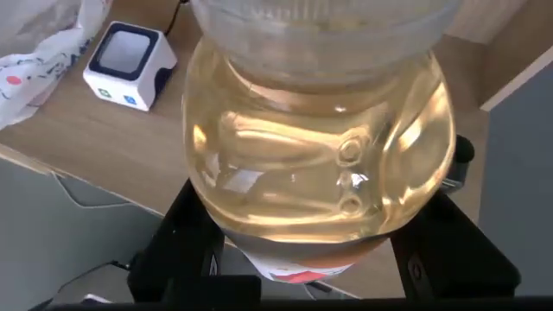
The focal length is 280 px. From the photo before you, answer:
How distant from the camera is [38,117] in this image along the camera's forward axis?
0.450m

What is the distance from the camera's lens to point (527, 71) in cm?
35.0

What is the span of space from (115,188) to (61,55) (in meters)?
0.208

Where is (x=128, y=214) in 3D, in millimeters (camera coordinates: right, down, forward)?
(-555, 232, 1063)

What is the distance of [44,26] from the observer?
19.48 inches

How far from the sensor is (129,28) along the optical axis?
438 mm

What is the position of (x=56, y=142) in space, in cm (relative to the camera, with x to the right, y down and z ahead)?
(-33.6, -1.6, 43.2)

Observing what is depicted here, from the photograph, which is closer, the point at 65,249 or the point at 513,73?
the point at 513,73

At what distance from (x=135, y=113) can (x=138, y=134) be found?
0.039 m

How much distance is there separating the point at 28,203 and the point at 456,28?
1451 millimetres

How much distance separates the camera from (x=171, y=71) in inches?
18.77

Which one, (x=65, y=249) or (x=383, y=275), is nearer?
(x=383, y=275)

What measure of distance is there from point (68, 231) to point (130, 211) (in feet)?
0.750

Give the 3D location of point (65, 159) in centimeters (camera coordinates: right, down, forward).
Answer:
(-31.5, 0.9, 42.0)

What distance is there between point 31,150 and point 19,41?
7.74 inches

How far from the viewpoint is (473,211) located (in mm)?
396

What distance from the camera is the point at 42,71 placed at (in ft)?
1.307

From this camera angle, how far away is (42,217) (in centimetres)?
105.8

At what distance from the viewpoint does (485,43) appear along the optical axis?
444 mm

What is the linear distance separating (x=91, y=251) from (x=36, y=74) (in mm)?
851

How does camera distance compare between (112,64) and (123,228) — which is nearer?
(112,64)
